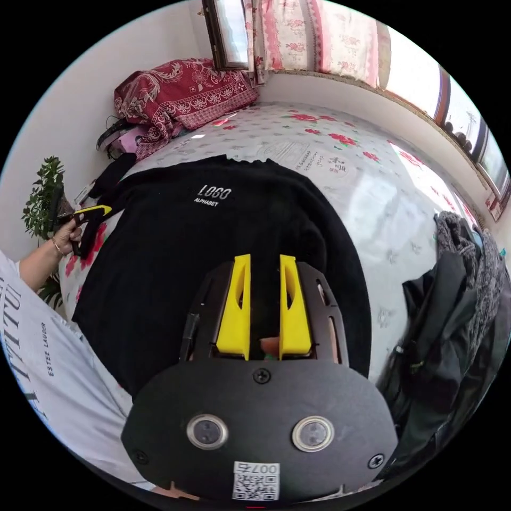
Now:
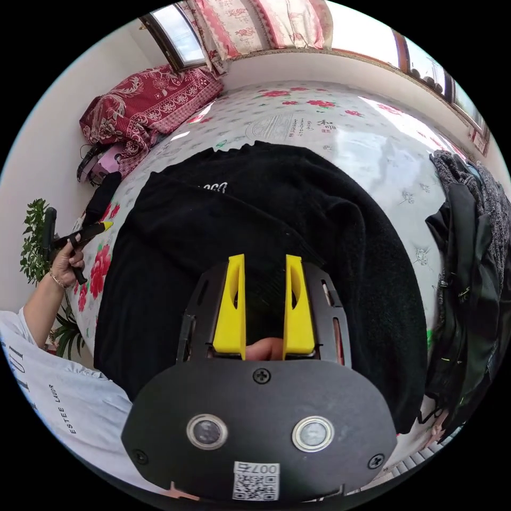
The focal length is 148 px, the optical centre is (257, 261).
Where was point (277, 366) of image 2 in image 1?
on the gripper
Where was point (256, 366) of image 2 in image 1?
on the gripper
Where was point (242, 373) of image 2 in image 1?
on the gripper
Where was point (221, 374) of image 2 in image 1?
on the gripper
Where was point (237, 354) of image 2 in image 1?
on the gripper
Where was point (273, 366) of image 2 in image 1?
on the gripper
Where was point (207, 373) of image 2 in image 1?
on the gripper
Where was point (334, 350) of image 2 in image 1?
on the gripper
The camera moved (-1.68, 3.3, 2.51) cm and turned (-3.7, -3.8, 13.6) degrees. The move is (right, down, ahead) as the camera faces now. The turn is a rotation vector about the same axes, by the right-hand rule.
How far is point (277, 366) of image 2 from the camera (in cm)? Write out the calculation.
In image 1: it moves with the camera, so can't triangulate
Estimated depth ≈ 4.7 cm
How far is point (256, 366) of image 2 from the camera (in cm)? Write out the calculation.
In image 1: it moves with the camera, so can't triangulate
Estimated depth ≈ 4.7 cm
